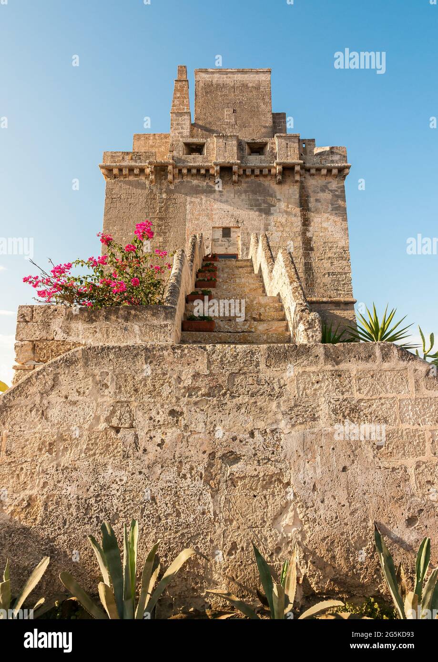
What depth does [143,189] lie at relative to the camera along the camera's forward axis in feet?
45.8

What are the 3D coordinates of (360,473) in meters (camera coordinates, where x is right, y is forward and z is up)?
(1.02, 2.98, -1.03)

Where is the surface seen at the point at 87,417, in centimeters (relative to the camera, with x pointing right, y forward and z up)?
(-99, 311, -66)

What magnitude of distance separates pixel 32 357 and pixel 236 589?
2971mm

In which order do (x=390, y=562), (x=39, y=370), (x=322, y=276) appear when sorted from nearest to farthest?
(x=390, y=562) → (x=39, y=370) → (x=322, y=276)

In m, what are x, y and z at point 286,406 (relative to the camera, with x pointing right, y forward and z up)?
(0.51, 3.10, -0.57)

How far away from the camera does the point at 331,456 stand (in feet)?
9.87

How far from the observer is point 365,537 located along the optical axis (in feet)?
9.46

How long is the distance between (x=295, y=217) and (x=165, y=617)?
498 inches

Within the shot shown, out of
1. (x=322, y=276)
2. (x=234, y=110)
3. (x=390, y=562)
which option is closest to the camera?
(x=390, y=562)

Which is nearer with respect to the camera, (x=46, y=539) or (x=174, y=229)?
(x=46, y=539)

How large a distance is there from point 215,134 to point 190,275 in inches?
365

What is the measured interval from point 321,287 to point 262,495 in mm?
10910

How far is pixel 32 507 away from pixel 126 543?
83cm

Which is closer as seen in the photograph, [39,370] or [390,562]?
[390,562]

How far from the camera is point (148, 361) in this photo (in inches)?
125

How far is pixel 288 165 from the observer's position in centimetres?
1368

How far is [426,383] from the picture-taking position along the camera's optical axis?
123 inches

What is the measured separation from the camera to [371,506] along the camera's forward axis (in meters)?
2.93

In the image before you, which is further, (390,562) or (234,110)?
(234,110)

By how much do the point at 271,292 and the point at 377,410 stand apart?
410 centimetres

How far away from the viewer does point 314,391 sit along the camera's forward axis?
10.2 ft

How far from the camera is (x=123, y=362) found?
3.18 meters
